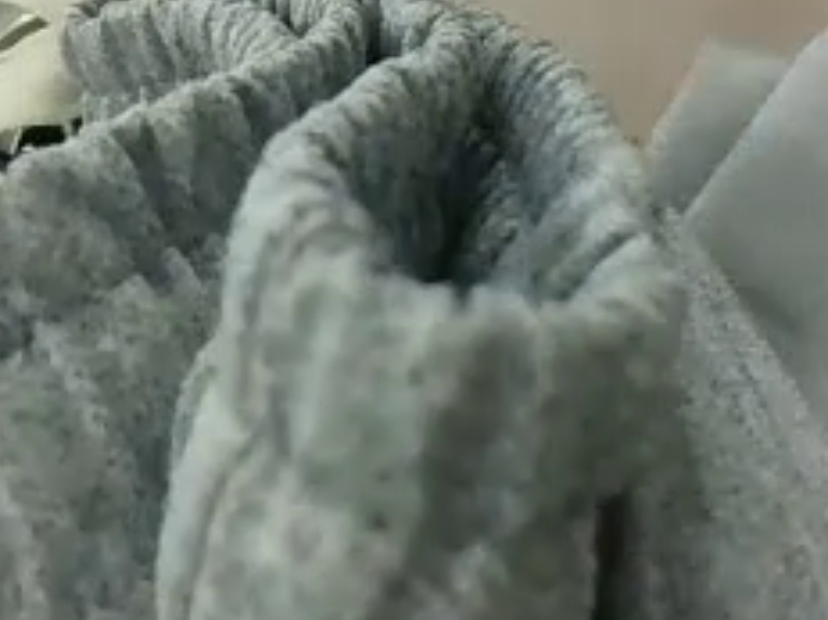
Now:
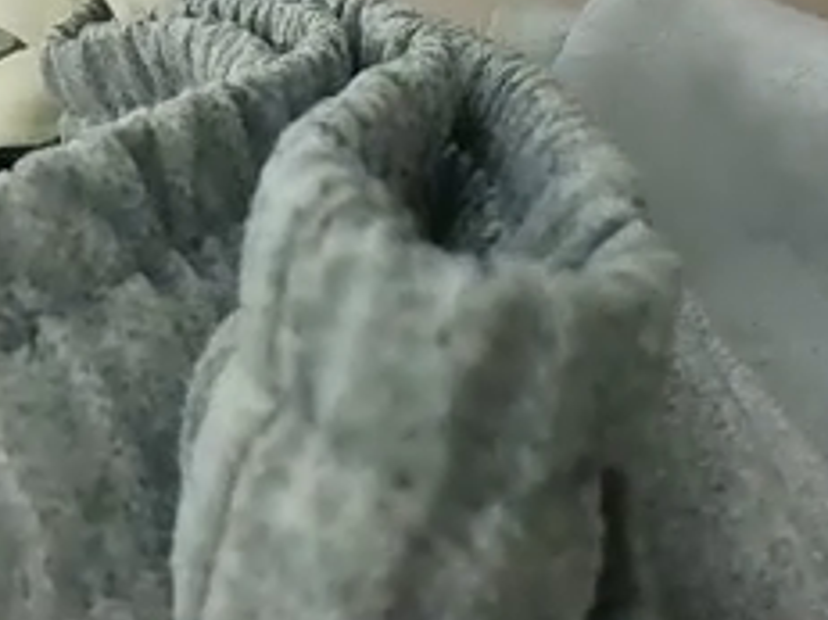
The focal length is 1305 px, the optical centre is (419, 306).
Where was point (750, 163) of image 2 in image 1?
out of view
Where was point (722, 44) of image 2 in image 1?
out of view
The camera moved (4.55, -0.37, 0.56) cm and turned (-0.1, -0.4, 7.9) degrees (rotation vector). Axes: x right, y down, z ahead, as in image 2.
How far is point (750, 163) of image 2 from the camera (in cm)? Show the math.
Same point in image 1: out of view, so can't triangulate
Estimated depth ≈ 24.5 cm
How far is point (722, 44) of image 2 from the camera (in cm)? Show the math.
Same point in image 1: out of view, so can't triangulate
Estimated depth ≈ 25.2 cm
